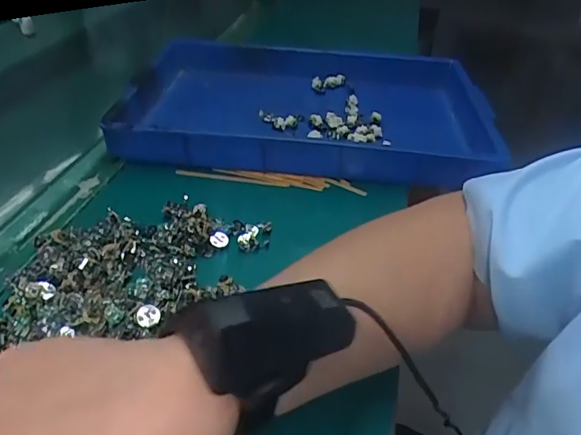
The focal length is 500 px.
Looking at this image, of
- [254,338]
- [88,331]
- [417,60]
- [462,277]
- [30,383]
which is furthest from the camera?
[417,60]

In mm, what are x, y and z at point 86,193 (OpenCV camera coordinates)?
(-202, -24, 492)

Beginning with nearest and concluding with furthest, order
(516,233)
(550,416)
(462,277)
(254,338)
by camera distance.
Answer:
1. (254,338)
2. (550,416)
3. (516,233)
4. (462,277)

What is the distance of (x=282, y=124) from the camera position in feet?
1.930

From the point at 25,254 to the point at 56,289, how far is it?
0.070 meters

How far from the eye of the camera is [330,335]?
20.7cm

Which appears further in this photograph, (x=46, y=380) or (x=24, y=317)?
(x=24, y=317)

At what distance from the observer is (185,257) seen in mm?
418

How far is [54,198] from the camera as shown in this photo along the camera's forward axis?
1.579ft

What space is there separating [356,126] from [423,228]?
297 mm

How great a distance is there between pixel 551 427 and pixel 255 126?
0.476 metres

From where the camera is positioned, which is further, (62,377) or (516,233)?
(516,233)

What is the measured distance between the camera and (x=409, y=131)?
0.598 m

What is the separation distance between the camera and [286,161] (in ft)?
1.685

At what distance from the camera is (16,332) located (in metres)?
0.346

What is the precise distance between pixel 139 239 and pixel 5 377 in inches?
8.14

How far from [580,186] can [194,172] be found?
0.367 meters

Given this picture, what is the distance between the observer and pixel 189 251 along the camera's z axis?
421 mm

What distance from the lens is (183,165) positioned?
0.532m

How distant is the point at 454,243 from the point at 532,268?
59 mm

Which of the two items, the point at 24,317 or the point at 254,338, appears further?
the point at 24,317

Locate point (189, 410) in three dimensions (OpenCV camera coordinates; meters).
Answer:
(-0.042, 0.080, 0.207)

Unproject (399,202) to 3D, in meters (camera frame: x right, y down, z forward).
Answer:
(0.115, -0.016, 0.524)
